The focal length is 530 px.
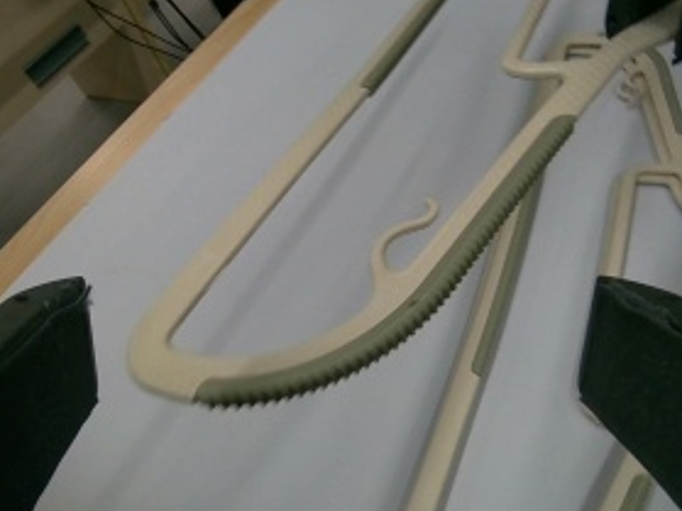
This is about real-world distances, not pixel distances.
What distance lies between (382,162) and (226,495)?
246 mm

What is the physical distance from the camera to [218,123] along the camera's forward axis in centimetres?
48.9

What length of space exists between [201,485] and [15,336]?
23.5 centimetres

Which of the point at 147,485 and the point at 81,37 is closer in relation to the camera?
the point at 147,485

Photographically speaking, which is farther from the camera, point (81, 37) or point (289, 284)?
point (81, 37)

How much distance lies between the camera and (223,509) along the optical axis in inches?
10.31

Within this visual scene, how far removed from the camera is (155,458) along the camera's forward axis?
0.29 m

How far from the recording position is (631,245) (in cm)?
29.8

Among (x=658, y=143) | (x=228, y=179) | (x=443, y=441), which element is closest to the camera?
(x=443, y=441)

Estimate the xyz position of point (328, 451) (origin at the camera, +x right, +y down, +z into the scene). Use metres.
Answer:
(-0.007, 0.099, 0.268)

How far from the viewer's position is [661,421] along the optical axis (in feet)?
0.26

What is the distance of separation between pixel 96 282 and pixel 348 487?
0.844 ft

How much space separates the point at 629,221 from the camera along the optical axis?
0.30m

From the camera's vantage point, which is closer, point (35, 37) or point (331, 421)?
point (331, 421)

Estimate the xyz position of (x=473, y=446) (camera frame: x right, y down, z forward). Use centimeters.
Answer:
(6.1, 8.9, 25.3)

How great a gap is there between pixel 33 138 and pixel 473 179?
6.620 ft

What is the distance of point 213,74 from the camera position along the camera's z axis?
551 mm

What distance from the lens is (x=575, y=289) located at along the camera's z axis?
0.954 feet

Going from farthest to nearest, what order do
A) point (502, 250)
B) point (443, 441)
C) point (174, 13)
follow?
point (174, 13) → point (502, 250) → point (443, 441)

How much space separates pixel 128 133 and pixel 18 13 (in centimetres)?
104.6

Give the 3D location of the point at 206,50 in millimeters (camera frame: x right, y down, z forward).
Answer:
(-164, -249, 633)

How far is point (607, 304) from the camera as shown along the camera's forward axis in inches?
3.52

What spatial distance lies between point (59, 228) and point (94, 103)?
65.47 inches
